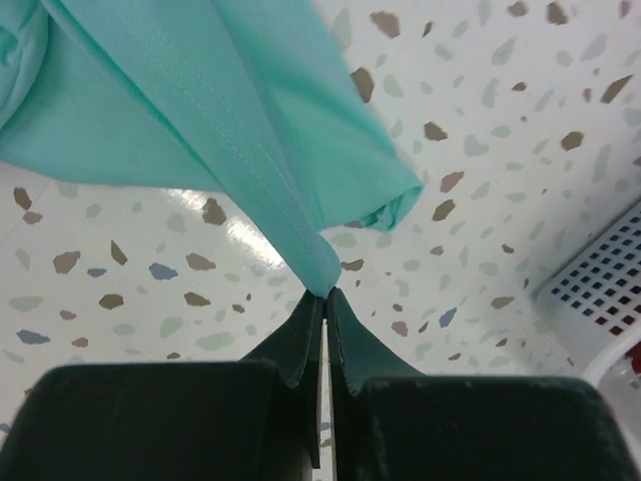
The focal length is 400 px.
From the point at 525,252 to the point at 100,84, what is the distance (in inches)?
13.11

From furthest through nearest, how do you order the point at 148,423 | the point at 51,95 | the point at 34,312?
the point at 34,312, the point at 51,95, the point at 148,423

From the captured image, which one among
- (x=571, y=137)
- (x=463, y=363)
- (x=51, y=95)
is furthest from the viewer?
(x=463, y=363)

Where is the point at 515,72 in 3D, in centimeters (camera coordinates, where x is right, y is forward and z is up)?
(12.8, 26.8, 11.9)

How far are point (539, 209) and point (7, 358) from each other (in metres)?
0.418

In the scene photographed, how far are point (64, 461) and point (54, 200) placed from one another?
10.31 inches

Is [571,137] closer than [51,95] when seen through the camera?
No

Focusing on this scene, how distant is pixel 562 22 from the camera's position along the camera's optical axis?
260 mm

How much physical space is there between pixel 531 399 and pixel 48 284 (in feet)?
1.006

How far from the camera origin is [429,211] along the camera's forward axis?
11.79 inches

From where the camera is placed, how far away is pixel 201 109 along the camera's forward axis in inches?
6.36

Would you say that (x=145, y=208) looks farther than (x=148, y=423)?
Yes

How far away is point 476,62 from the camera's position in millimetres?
259

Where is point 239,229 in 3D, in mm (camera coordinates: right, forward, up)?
(-61, 274, 12)

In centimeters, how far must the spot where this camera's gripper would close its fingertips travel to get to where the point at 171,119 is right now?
9.6

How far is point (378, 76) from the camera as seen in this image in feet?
0.821

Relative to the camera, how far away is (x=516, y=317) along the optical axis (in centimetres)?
36.7

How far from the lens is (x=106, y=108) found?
0.730ft

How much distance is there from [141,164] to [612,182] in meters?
0.361

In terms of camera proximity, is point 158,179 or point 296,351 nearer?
point 296,351

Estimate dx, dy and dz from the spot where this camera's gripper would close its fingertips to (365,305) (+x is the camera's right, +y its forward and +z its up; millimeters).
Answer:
(31, 175, -30)

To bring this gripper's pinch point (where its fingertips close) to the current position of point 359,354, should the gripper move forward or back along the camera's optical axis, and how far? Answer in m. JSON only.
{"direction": "back", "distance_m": 0.067}

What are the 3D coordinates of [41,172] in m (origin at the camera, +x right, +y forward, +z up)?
(-0.170, 0.231, 0.044)

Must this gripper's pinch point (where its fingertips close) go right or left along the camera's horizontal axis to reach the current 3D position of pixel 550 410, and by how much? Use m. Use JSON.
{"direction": "right", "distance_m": 0.019}

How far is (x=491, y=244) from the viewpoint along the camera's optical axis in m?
0.325

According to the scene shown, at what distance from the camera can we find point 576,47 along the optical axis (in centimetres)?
27.0

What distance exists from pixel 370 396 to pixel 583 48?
13.00 inches
